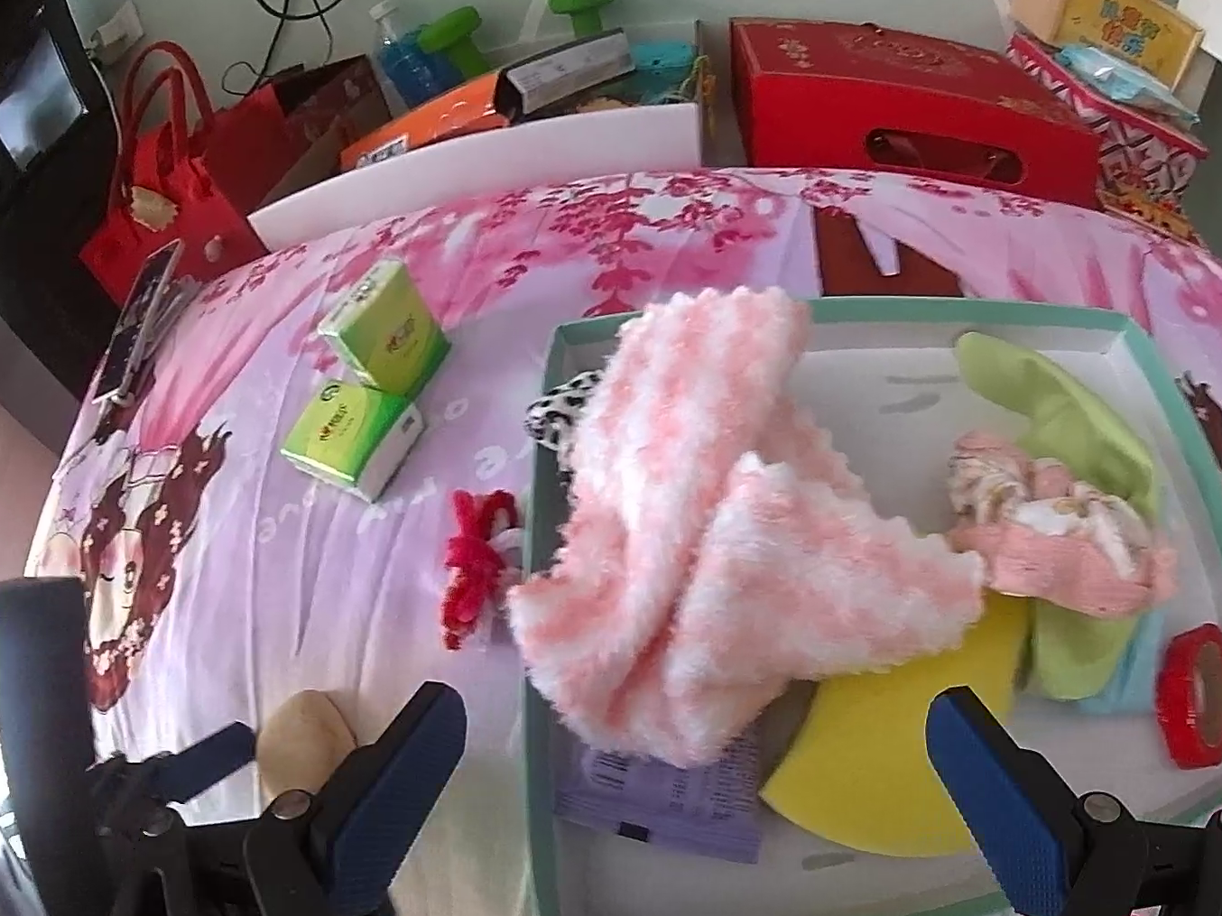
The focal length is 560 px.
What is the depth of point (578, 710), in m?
0.138
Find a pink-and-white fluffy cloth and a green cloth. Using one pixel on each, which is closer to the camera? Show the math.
Pink-and-white fluffy cloth: at (724, 566), depth ≈ 13.2 cm
Green cloth: at (1075, 428), depth ≈ 17.7 cm
Compare the depths: 13.2 < 17.7
Closer: pink-and-white fluffy cloth
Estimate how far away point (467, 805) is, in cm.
16.6
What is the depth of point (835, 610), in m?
0.133
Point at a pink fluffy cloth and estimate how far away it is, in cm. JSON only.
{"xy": [1059, 541], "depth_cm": 12.1}
